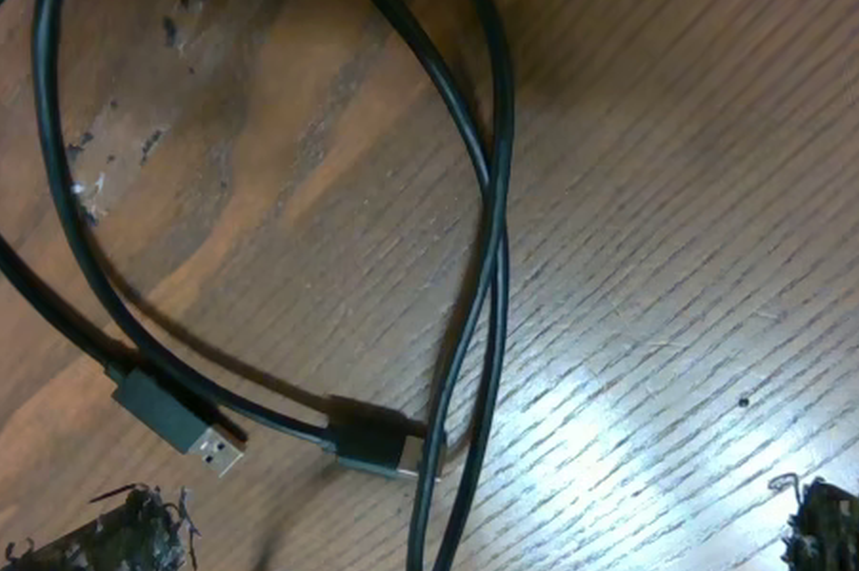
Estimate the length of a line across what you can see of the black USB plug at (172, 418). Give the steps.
Physical size ≈ 4.1 cm
Edge pixels: (116, 378), (233, 463)
Size in the image = √((233 - 116)² + (463 - 378)²) = 145 px
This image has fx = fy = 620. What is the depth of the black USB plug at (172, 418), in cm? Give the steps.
Distance from the camera = focal length · physical size / size in the image = 620 · 4.1 / 145 = 17.5 cm
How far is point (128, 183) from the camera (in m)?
0.16
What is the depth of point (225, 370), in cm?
17.6
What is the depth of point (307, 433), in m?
0.18
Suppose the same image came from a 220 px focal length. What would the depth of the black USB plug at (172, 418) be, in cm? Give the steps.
Distance from the camera = focal length · physical size / size in the image = 220 · 4.1 / 145 = 6.2 cm
